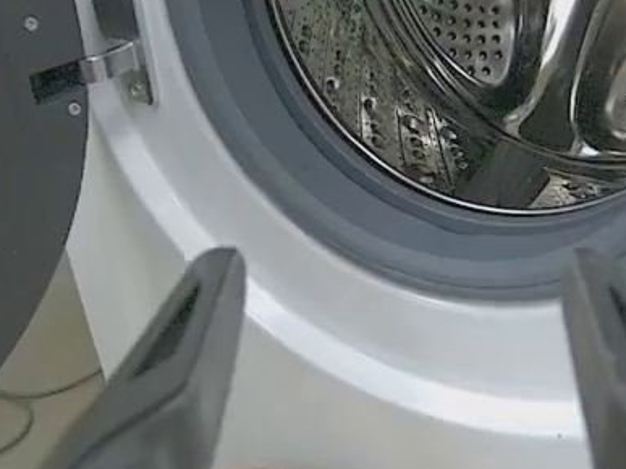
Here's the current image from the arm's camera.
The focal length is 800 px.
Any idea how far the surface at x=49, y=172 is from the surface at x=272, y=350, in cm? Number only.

18.5

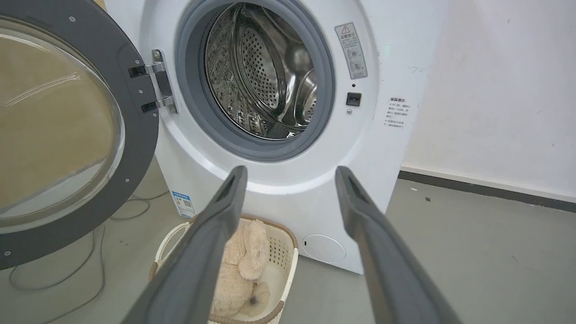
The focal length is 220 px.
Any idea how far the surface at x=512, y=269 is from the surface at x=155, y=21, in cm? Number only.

109.2

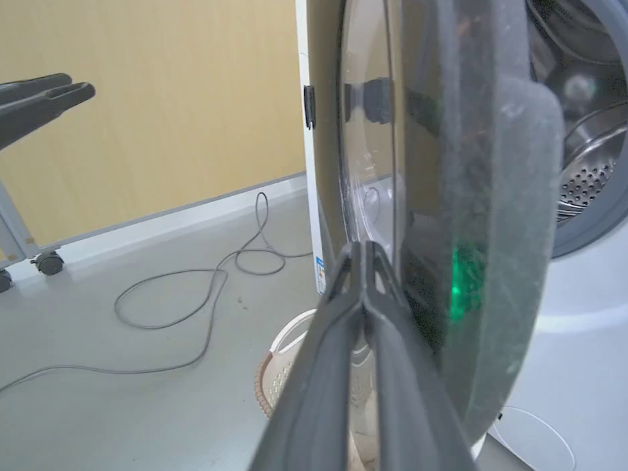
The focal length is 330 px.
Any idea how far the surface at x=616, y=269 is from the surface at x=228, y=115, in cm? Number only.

103.3

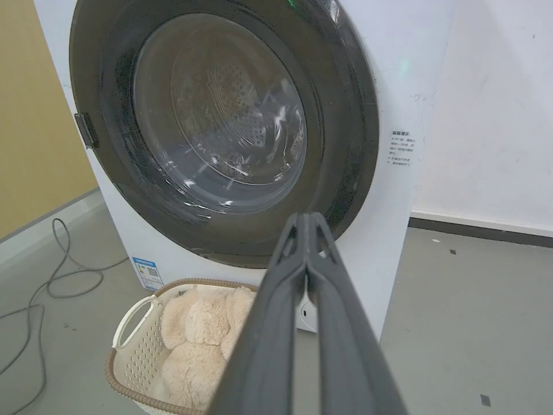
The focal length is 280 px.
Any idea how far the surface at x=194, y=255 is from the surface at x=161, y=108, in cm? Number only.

29.9

